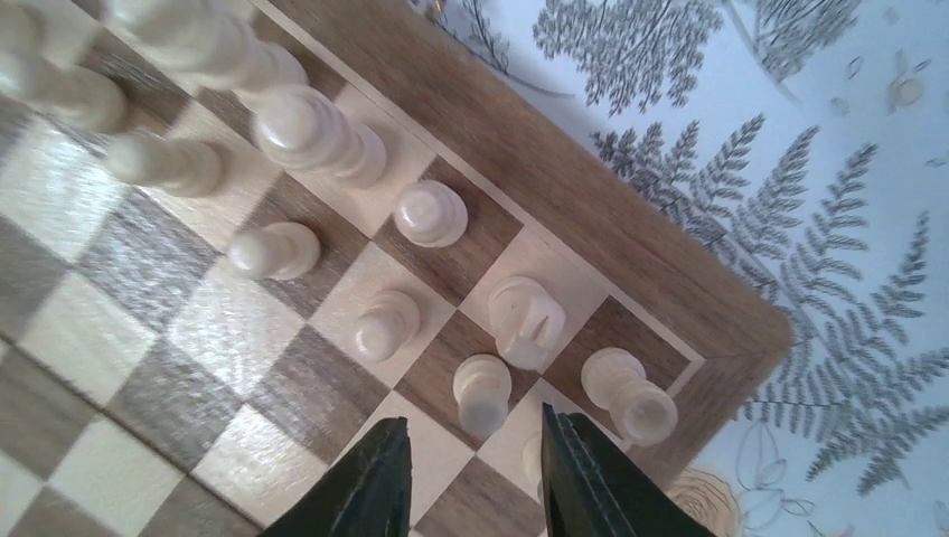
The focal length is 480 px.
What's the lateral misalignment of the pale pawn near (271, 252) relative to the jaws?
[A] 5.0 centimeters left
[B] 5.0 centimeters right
[A] 5.0 centimeters left
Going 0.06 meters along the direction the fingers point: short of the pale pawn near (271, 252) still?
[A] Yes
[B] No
[B] No
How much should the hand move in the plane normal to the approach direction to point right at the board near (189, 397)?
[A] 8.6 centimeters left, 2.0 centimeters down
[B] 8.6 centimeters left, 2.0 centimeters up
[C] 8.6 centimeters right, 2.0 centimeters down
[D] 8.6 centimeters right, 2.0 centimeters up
[A] 8.6 centimeters left, 2.0 centimeters down
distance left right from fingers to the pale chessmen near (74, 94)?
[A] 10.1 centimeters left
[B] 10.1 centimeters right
[A] 10.1 centimeters left
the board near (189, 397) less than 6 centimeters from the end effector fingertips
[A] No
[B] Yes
[A] No
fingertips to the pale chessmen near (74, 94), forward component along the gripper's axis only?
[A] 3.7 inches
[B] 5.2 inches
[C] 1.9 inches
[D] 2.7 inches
[C] 1.9 inches
